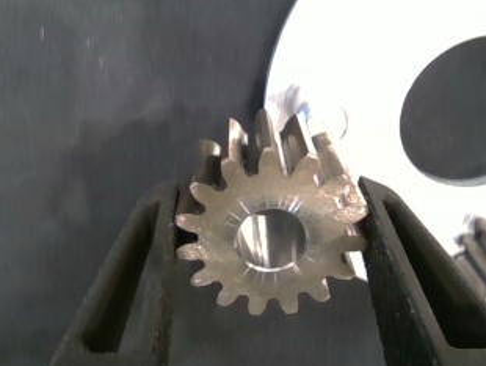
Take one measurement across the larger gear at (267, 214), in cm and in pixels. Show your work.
Real size ≈ 3.9 cm
Edge pixels: (190, 187), (361, 248)
Apparent size = sqrt((361 - 190)^2 + (248 - 187)^2) = 182 px
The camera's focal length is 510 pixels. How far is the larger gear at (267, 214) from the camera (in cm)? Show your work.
Depth = focal length * real size / apparent size = 510 * 3.9 / 182 = 10.9 cm
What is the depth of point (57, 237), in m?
0.196
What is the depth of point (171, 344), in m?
0.217
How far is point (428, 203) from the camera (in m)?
0.177
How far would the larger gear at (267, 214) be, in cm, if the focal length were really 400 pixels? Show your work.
Depth = focal length * real size / apparent size = 400 * 3.9 / 182 = 8.6 cm
